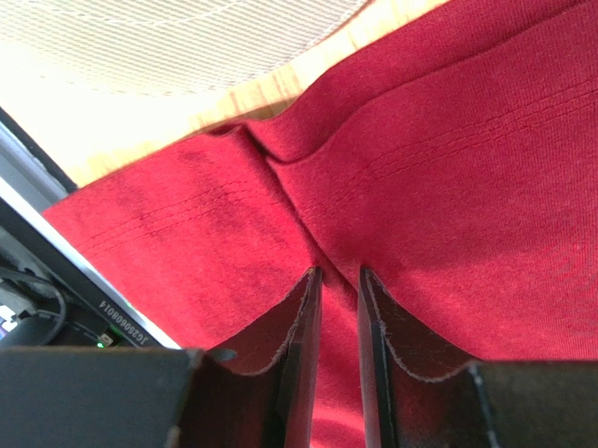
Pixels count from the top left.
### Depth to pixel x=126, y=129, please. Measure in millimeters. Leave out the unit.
154

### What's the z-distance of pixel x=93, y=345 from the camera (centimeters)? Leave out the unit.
22.3

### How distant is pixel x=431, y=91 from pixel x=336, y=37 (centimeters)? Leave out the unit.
3.0

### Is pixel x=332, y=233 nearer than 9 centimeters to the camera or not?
No.

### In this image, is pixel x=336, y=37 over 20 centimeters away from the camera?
No.

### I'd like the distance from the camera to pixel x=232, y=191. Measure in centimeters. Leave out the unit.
14.4

